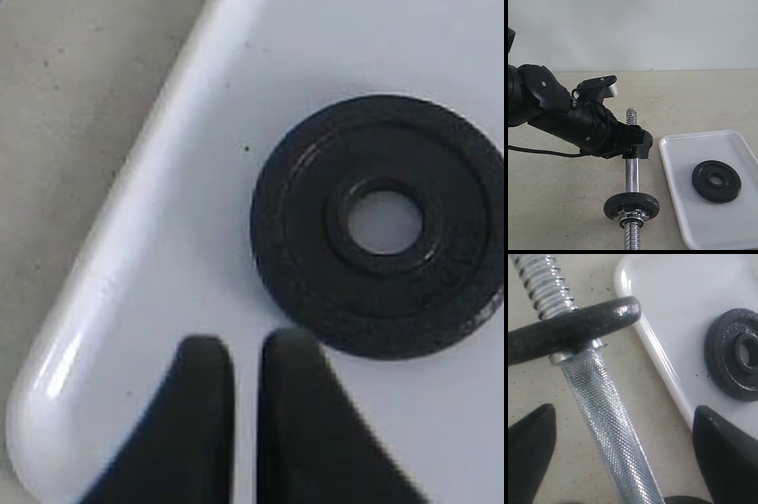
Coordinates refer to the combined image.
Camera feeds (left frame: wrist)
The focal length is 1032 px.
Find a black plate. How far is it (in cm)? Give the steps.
Location: (452, 246)
Edge pixels: (387, 95), (387, 357)
Span in the image = 357 - 95 = 262 px
Physical span ≈ 9.4 cm
Depth = focal length × physical span / span in the image = 1032 × 9.4 / 262 = 37.0 cm
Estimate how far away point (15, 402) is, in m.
0.354
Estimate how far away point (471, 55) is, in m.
0.391
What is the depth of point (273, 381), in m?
0.103
